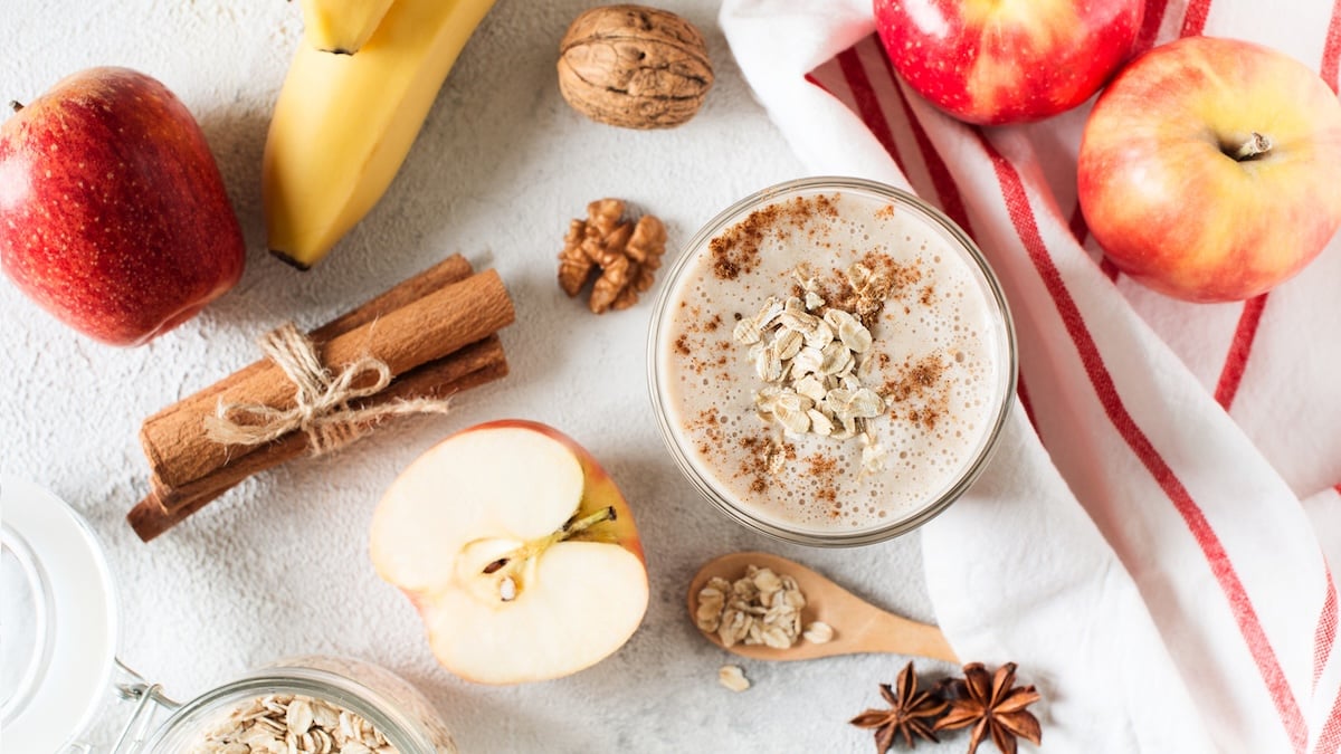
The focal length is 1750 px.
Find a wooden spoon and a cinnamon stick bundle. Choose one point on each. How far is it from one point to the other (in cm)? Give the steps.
Wooden spoon: at (826, 609), depth ≈ 47.7 cm
Cinnamon stick bundle: at (383, 331), depth ≈ 45.3 cm
Offset in the image plane ≈ 13.9 cm
Depth offset = 47.7 - 45.3 = 2.4 cm
Distance = √(offset in the image plane² + depth offset²) = √(13.9² + 2.4²) = 14.1 cm
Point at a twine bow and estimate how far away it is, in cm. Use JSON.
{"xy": [313, 400], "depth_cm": 45.0}
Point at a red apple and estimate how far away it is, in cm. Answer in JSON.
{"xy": [512, 554], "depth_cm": 44.9}
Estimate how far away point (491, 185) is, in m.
0.475
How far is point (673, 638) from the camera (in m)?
0.480
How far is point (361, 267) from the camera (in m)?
0.475
